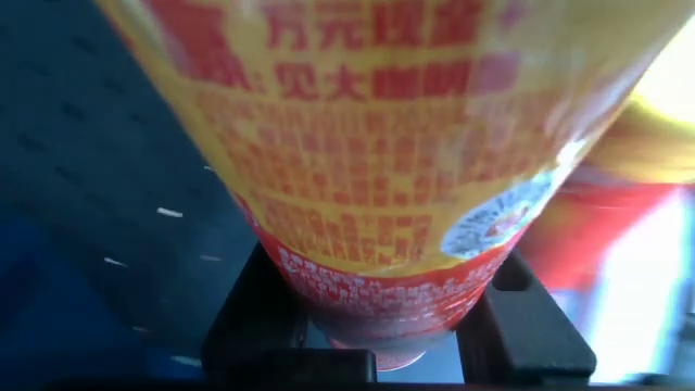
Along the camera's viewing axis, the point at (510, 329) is 2.8 inches out.
